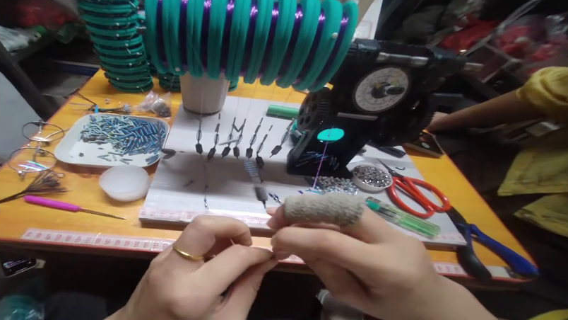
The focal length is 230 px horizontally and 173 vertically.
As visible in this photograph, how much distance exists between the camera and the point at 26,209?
177 mm

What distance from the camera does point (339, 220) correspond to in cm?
12.2

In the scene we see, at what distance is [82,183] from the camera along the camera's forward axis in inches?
8.70

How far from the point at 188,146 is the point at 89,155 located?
13.8 centimetres

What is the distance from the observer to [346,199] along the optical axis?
127 mm

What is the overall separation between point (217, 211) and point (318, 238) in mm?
156

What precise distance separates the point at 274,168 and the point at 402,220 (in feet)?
0.573

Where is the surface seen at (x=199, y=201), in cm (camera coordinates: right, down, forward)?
(-9.5, 6.2, 24.2)

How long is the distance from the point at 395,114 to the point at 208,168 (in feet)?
0.709

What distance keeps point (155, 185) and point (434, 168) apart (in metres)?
0.467

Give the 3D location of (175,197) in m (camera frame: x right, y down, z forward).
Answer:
(-0.123, 0.056, 0.234)

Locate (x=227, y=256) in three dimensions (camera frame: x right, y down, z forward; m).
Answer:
(-0.030, 0.072, 0.116)

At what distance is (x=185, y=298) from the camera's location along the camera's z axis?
0.295 ft

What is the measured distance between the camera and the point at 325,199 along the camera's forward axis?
5.02 inches

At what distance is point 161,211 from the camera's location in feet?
0.702

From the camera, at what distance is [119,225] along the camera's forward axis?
201mm

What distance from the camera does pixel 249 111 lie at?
418 mm
